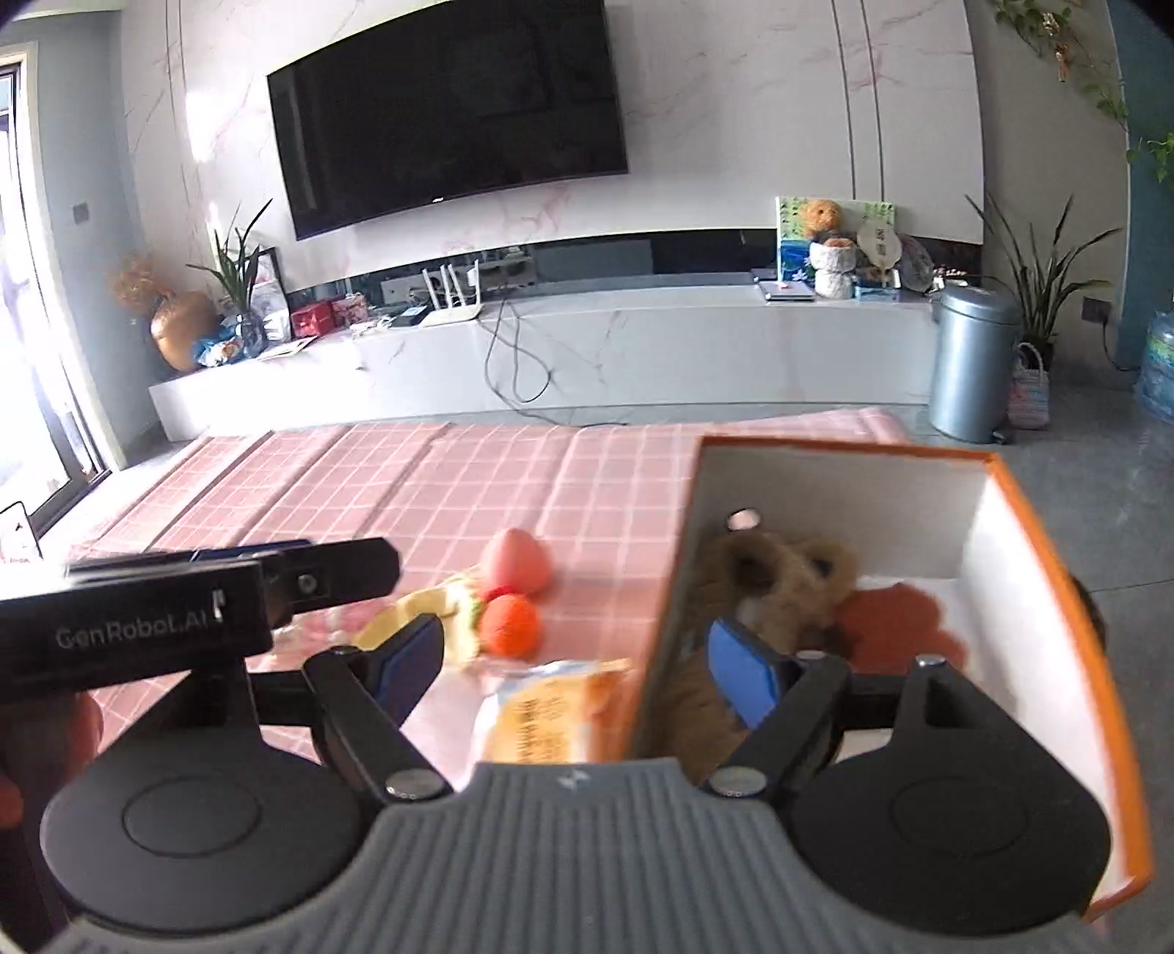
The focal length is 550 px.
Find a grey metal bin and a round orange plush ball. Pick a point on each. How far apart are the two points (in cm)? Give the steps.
Grey metal bin: at (973, 360), depth ≈ 115.1 cm
Round orange plush ball: at (512, 624), depth ≈ 35.3 cm
Difference in the image plane ≈ 117.0 cm
Depth difference = 115.1 − 35.3 = 79.8 cm
Distance = √(difference in the image plane² + depth difference²) = √(117.0² + 79.8²) = 141.6 cm
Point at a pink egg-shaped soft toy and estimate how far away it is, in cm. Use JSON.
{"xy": [518, 562], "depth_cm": 40.0}
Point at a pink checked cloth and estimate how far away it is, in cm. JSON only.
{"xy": [456, 478], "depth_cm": 59.2}
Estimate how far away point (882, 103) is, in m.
1.179
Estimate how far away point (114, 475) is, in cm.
196.4
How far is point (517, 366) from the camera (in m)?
1.654
